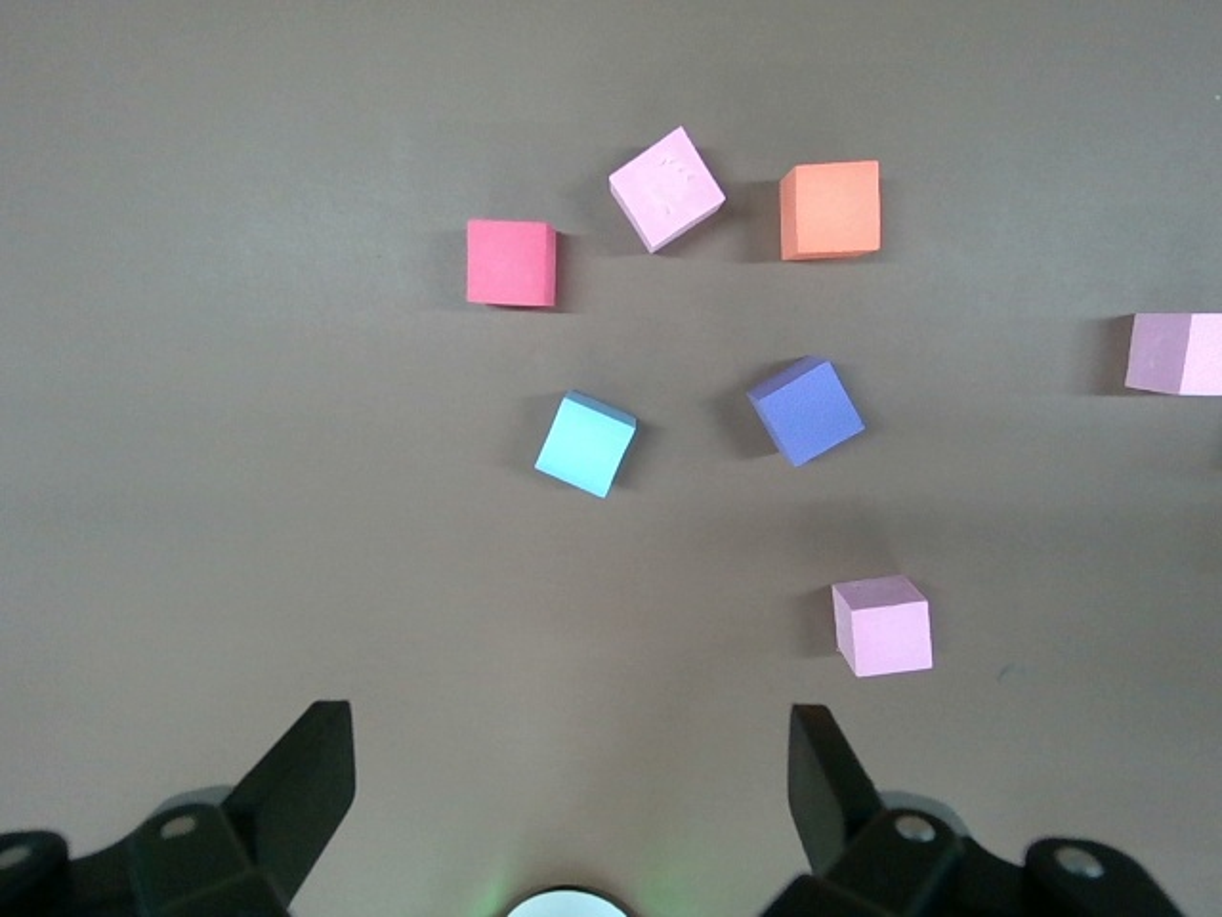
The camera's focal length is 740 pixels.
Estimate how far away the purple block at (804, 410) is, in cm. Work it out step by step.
Actual span ≈ 6.3 cm
Opposite edges: (769, 430), (842, 389)
Apparent span = √((842 − 769)² + (430 − 389)²) = 84 px
Depth = focal length × actual span / apparent span = 740 × 6.3 / 84 = 55.5 cm
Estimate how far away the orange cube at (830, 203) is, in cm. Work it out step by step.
Actual span ≈ 6.5 cm
Opposite edges: (830, 163), (830, 256)
Apparent span = 256 − 163 = 93 px
Depth = focal length × actual span / apparent span = 740 × 6.5 / 93 = 51.7 cm
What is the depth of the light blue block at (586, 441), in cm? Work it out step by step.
Actual span ≈ 6.7 cm
Opposite edges: (569, 482), (604, 403)
Apparent span = √((604 − 569)² + (482 − 403)²) = 86 px
Depth = focal length × actual span / apparent span = 740 × 6.7 / 86 = 57.7 cm
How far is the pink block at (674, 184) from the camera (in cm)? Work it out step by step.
Actual span ≈ 6.5 cm
Opposite edges: (627, 215), (704, 165)
Apparent span = √((704 − 627)² + (215 − 165)²) = 92 px
Depth = focal length × actual span / apparent span = 740 × 6.5 / 92 = 52.3 cm
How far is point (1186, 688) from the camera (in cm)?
66.2
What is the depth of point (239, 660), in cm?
67.8
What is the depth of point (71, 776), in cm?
70.6
